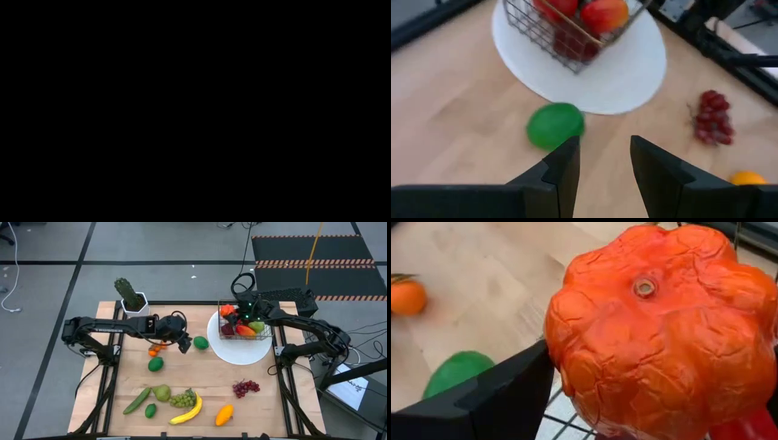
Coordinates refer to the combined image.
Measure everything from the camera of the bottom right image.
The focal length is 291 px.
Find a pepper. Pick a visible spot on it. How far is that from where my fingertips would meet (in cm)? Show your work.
Where the fingertips would meet: at (651, 350), depth ≈ 10.9 cm
Pepper: at (666, 331), depth ≈ 8.0 cm
Ahead = object depth - fingertip depth = 8.0 - 10.9 = -2.9 cm
Right of the fingertips ≈ 0.1 cm
Down from the fingertips ≈ -1.0 cm
Straight-line distance = √(ahead² + right² + down²) = √((-2.9)² + 0.1² + (-1.0)²) = 3.1 cm
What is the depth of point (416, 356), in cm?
34.3
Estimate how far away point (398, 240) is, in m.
0.488
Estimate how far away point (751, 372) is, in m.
0.075
